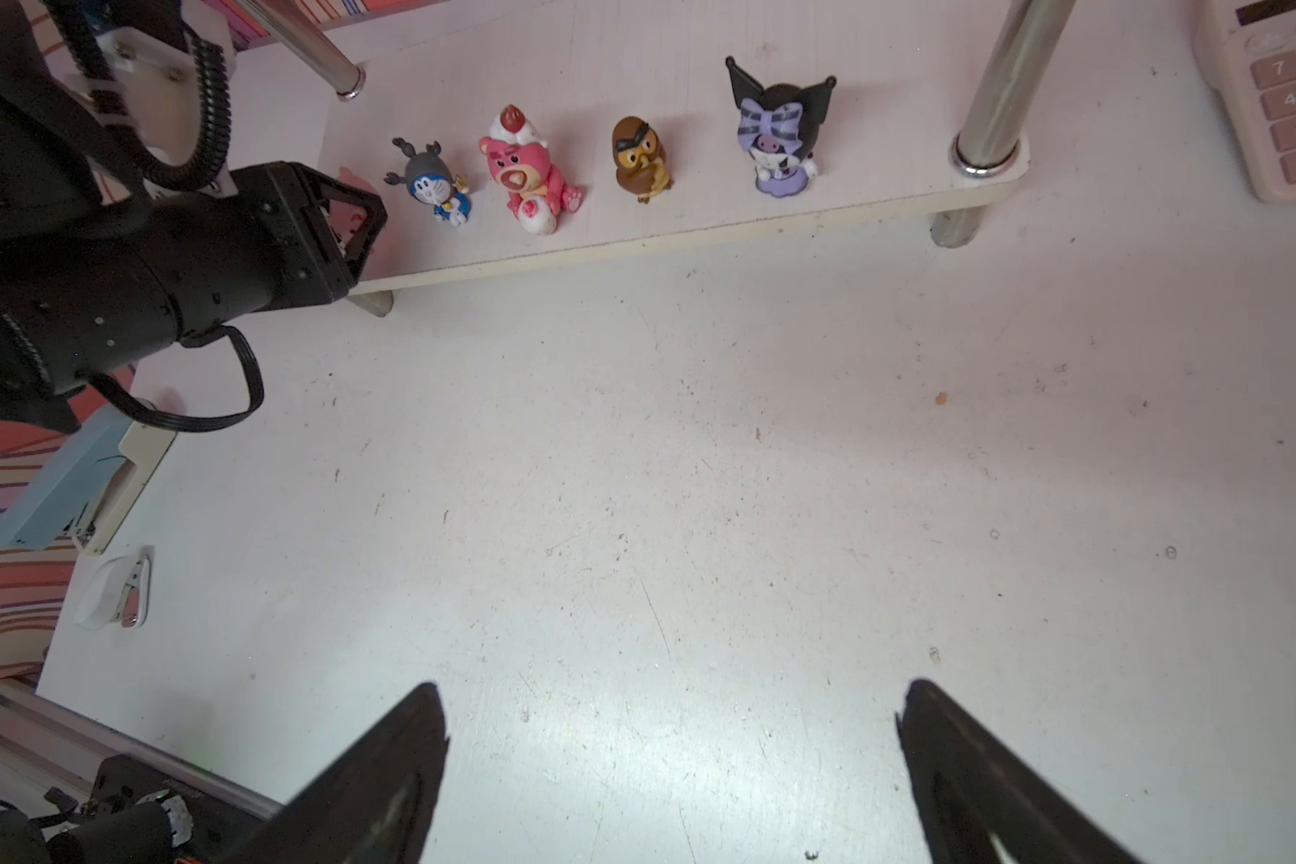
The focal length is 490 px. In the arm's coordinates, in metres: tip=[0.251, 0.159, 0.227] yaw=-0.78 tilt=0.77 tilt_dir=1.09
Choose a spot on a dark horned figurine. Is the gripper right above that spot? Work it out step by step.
Dark horned figurine: pixel (780, 128)
Where the gripper would land: (769, 619)
Gap right in the picture ~ 0.025 m
Gap up in the picture ~ 0.215 m
Picture right, in the arm's axes = (cos(yaw), sin(yaw)) = (cos(-0.78), sin(-0.78)) = (0.711, -0.703)
Picture up, in the arm's axes = (-sin(yaw), cos(yaw)) = (0.703, 0.711)
Move = gap right * picture right + gap up * picture up = 0.025 * (0.711, -0.703) + 0.215 * (0.703, 0.711) = (0.169, 0.135) m
Target = tip + move = (0.251, 0.159) + (0.169, 0.135) = (0.420, 0.294) m
Distance to move = sqrt(0.169**2 + 0.135**2) = 0.216 m
Lined up (within 0.02 m)? 0.216 >= 0.02, so no
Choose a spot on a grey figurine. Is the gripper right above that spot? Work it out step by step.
Grey figurine: pixel (431, 180)
Where the gripper would land: (769, 619)
Gap right in the picture ~ -0.199 m
Gap up in the picture ~ 0.257 m
Picture right, in the arm's axes = (cos(yaw), sin(yaw)) = (cos(-0.78), sin(-0.78)) = (0.711, -0.703)
Picture up, in the arm's axes = (-sin(yaw), cos(yaw)) = (0.703, 0.711)
Move = gap right * picture right + gap up * picture up = -0.199 * (0.711, -0.703) + 0.257 * (0.703, 0.711) = (0.039, 0.323) m
Target = tip + move = (0.251, 0.159) + (0.039, 0.323) = (0.290, 0.482) m
Distance to move = sqrt(0.039**2 + 0.323**2) = 0.325 m
Lined up (within 0.02 m)? 0.325 >= 0.02, so no
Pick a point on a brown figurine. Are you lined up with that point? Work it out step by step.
Brown figurine: pixel (638, 158)
Where the gripper would land: (769, 619)
Gap right in the picture ~ -0.054 m
Gap up in the picture ~ 0.236 m
Picture right, in the arm's axes = (cos(yaw), sin(yaw)) = (cos(-0.78), sin(-0.78)) = (0.711, -0.703)
Picture up, in the arm's axes = (-sin(yaw), cos(yaw)) = (0.703, 0.711)
Move = gap right * picture right + gap up * picture up = -0.054 * (0.711, -0.703) + 0.236 * (0.703, 0.711) = (0.128, 0.206) m
Target = tip + move = (0.251, 0.159) + (0.128, 0.206) = (0.379, 0.365) m
Distance to move = sqrt(0.128**2 + 0.206**2) = 0.243 m
Lined up (within 0.02 m)? 0.243 >= 0.02, so no
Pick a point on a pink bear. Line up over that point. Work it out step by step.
Pink bear: pixel (529, 176)
Where the gripper would land: (769, 619)
Gap right in the picture ~ -0.122 m
Gap up in the picture ~ 0.239 m
Picture right, in the arm's axes = (cos(yaw), sin(yaw)) = (cos(-0.78), sin(-0.78)) = (0.711, -0.703)
Picture up, in the arm's axes = (-sin(yaw), cos(yaw)) = (0.703, 0.711)
Move = gap right * picture right + gap up * picture up = -0.122 * (0.711, -0.703) + 0.239 * (0.703, 0.711) = (0.081, 0.256) m
Target = tip + move = (0.251, 0.159) + (0.081, 0.256) = (0.332, 0.415) m
Distance to move = sqrt(0.081**2 + 0.256**2) = 0.269 m
Lined up already (within 0.02 m)? 0.269 >= 0.02, so no
